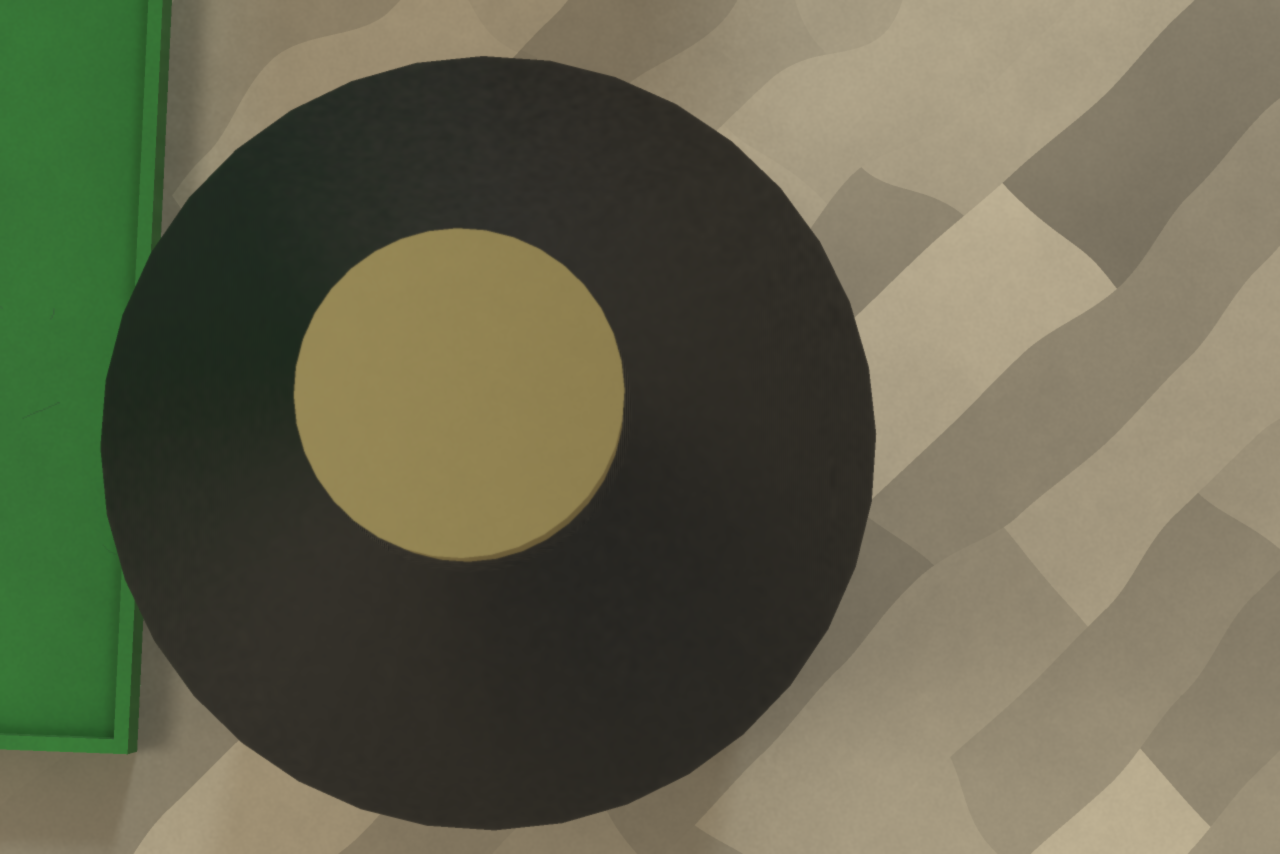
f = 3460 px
Please report the distance between the lens and the bottle at 488,443.
Answer:
It's about 31.4 centimeters away.
Range to point 409,170?
Answer:
36.3 centimeters, roughly.
Which has the larger depth value, point 9,348 or point 302,599?
Answer:
The more distant is point 9,348.
